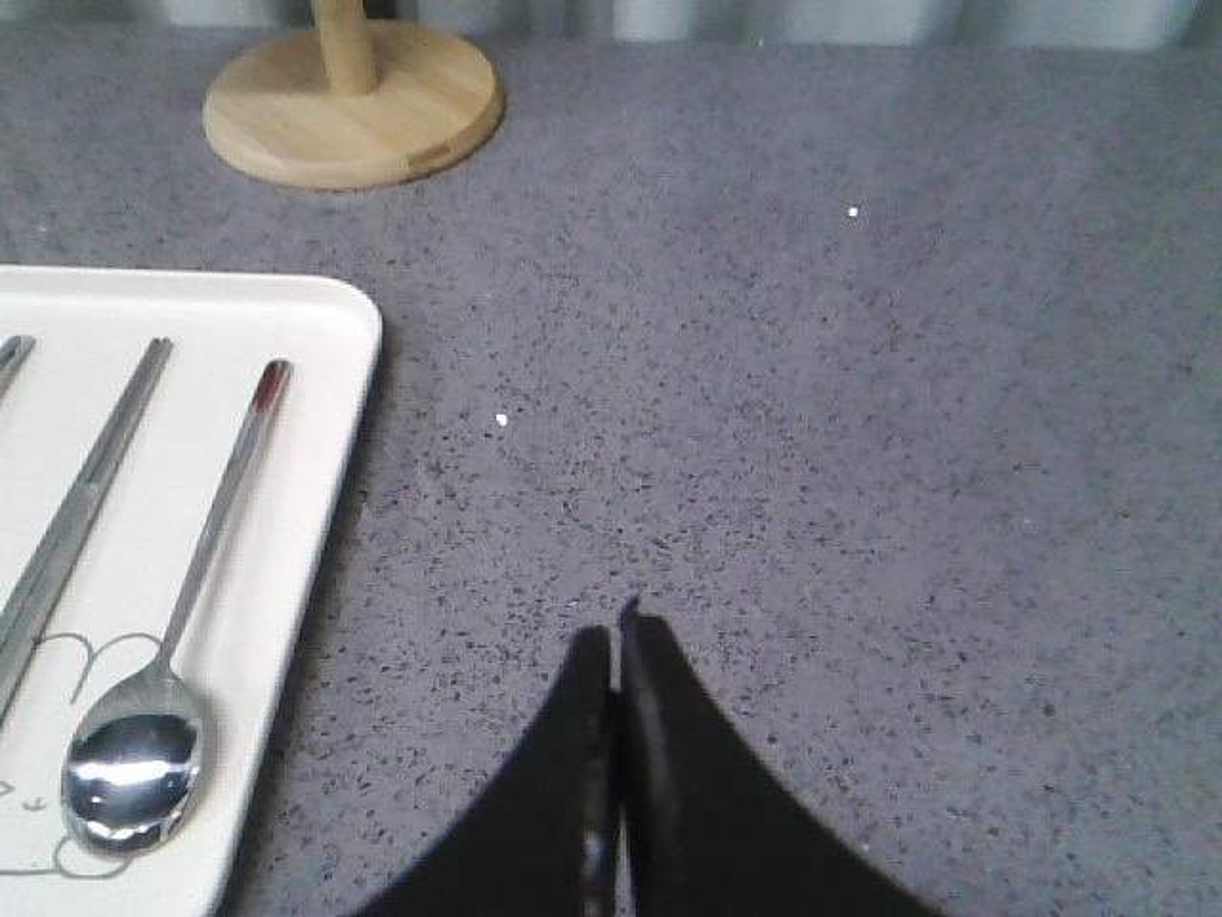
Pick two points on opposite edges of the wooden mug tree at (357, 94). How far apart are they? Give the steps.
Real size: about 15.0 cm
Endpoints: (209, 94), (501, 94)
Size in the image = 501 - 209 = 292 px
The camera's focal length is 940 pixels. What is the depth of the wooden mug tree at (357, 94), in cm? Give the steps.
Depth = focal length * real size / size in the image = 940 * 15.0 / 292 = 48.3 cm
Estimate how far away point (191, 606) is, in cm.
29.5
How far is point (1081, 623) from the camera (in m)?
0.298
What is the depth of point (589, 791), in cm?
7.8
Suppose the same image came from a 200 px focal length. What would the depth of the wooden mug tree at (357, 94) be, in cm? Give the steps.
Depth = focal length * real size / size in the image = 200 * 15.0 / 292 = 10.3 cm
